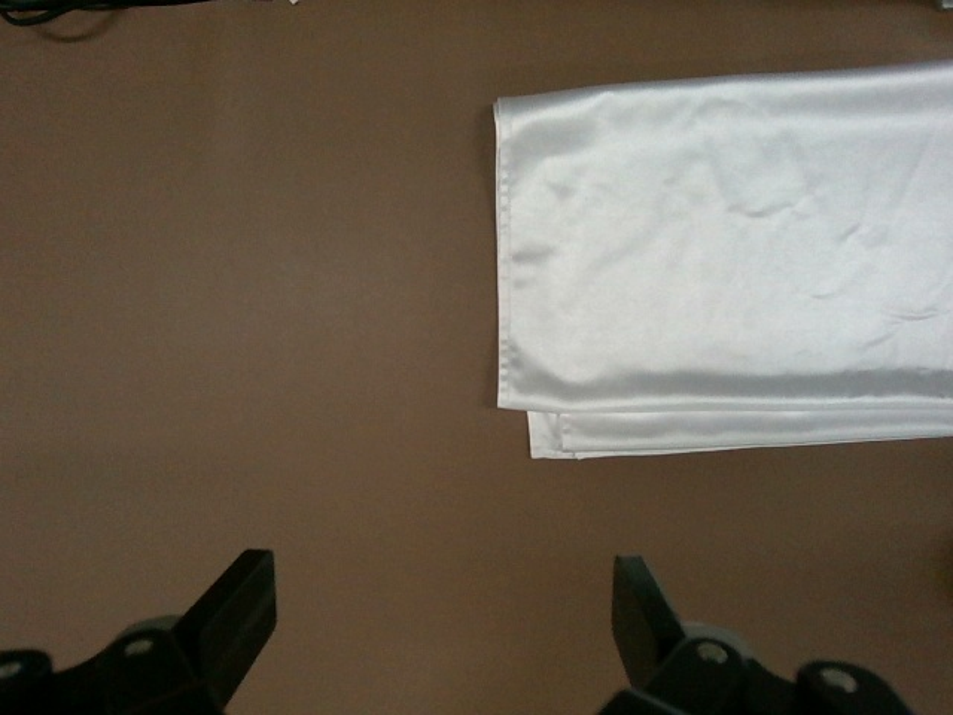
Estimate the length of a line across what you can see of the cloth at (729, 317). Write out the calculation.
Physical span: about 36.1 cm
Endpoints: (715, 77), (737, 448)
Span in pixels = sqrt((737 - 715)^2 + (448 - 77)^2) = 372 px
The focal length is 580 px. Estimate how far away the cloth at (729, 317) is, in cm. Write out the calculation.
Distance = focal length * physical span / span in pixels = 580 * 36.1 / 372 = 56.3 cm
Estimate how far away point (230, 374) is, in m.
0.603
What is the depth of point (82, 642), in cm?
63.3
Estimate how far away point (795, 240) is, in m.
0.561
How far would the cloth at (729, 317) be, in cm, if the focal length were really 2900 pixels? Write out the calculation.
Distance = focal length * physical span / span in pixels = 2900 * 36.1 / 372 = 281.4 cm
